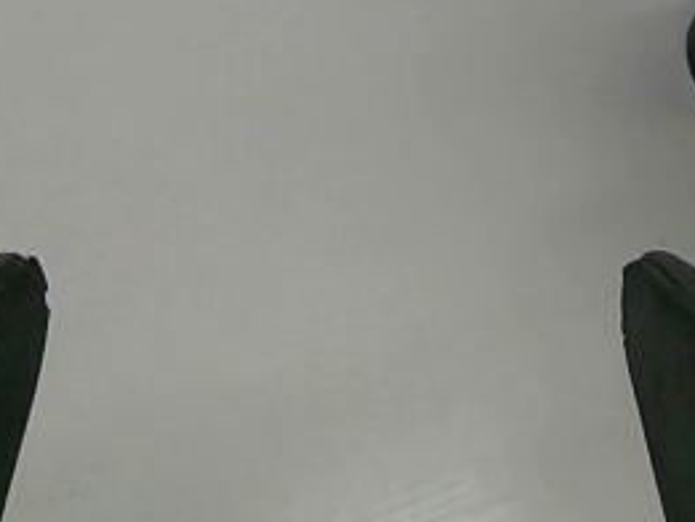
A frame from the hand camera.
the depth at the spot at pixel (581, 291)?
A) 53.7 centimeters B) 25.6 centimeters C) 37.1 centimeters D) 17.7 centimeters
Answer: A
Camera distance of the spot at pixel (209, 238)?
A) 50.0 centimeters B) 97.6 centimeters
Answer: A
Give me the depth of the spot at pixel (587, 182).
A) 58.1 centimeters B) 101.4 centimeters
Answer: A
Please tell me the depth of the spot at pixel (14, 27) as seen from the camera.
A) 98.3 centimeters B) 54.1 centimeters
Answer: B
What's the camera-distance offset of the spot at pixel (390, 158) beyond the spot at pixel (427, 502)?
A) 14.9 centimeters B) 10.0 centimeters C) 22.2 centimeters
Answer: B
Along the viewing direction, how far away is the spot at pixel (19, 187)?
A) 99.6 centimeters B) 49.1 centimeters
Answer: B
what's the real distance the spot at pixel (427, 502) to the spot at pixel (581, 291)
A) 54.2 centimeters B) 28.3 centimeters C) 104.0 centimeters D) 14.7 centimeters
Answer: D
